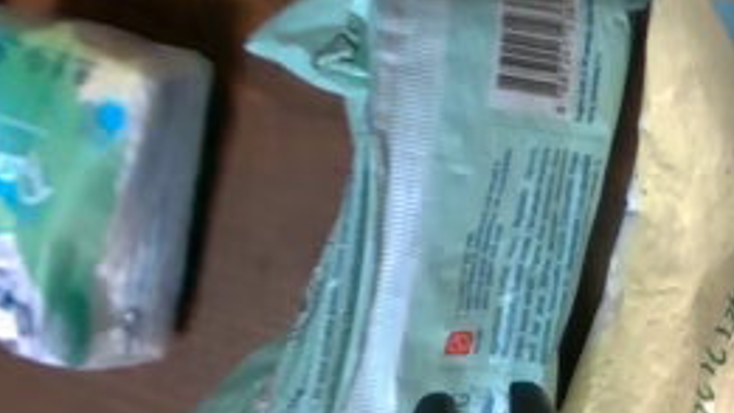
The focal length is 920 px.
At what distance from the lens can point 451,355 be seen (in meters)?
0.16

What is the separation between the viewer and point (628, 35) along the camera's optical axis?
0.528ft

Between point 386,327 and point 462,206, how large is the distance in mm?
25

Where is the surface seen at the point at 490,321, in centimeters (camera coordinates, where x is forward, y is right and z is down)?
(16.4, 2.3, 2.0)

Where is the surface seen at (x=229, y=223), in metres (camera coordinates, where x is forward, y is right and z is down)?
(0.220, -0.032, 0.004)

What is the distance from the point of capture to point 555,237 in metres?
0.16

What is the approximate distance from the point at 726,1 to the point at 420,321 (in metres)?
0.07

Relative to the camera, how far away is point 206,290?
0.740 feet

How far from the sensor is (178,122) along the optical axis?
20.0cm

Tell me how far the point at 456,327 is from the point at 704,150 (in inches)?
2.07

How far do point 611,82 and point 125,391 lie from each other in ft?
0.48

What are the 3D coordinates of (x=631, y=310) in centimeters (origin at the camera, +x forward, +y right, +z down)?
(16.9, 5.0, 1.9)

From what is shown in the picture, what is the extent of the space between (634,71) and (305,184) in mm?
79

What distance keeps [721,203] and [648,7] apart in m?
0.04

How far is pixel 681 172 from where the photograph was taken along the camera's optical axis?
0.15 meters

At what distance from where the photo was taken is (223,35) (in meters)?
0.21

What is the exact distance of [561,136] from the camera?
158 mm

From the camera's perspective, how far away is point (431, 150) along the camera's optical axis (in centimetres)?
15.5
